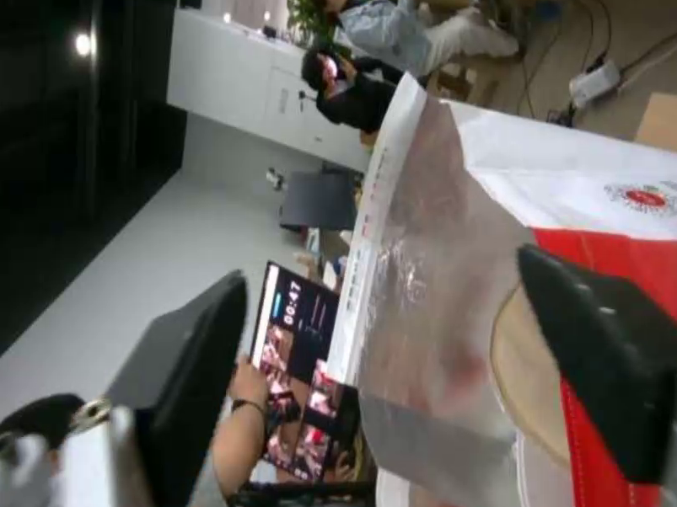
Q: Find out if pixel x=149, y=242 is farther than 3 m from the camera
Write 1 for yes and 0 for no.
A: 1
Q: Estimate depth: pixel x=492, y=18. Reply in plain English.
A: Pixel x=492, y=18 sits about 2.46 m away.
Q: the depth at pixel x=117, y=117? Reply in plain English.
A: Around 5.54 m.
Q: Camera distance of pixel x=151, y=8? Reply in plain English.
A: The camera is 5.41 m from pixel x=151, y=8.
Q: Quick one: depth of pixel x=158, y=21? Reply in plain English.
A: 5.37 m.
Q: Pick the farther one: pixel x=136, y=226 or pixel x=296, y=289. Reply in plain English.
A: My answer is pixel x=136, y=226.
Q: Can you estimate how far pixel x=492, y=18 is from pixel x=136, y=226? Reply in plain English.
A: Estimated: 4.45 m.
